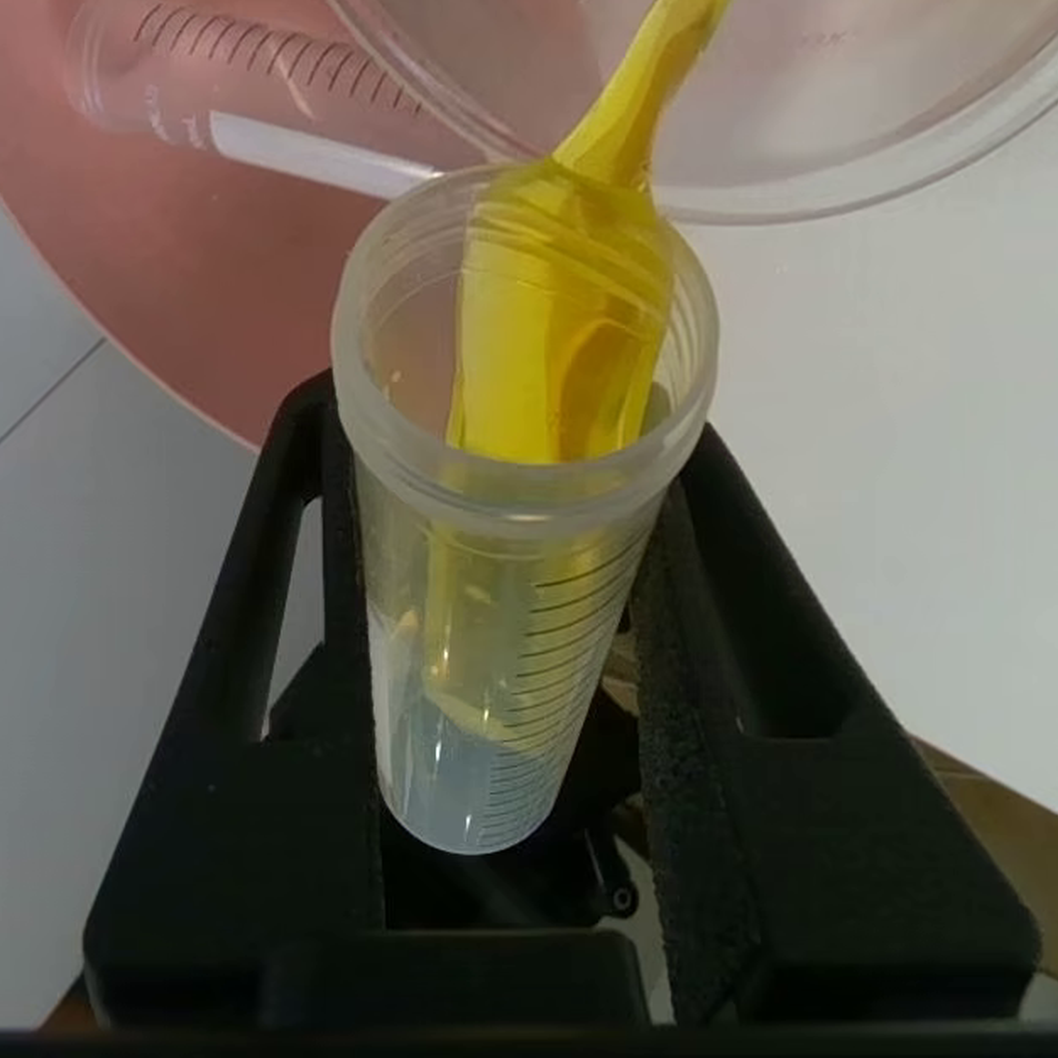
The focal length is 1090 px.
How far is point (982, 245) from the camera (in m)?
0.21
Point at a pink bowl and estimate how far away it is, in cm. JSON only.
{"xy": [195, 244], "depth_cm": 28.1}
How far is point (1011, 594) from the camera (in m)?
0.28
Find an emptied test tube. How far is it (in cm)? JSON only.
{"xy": [240, 88], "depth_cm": 22.4}
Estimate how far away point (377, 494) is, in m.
0.11
